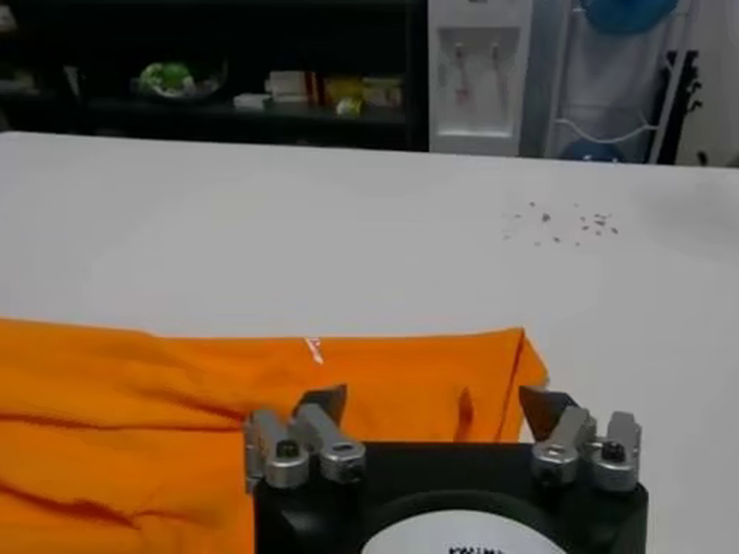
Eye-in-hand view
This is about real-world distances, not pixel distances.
Between the spot at (676,387) and the spot at (14,505), the distance is 0.418 metres.
Depth comparison of the spot at (676,387) and the spot at (467,74): the farther is the spot at (467,74).
Seen from the camera, of the spot at (568,30) and the spot at (518,365) the further one is the spot at (568,30).
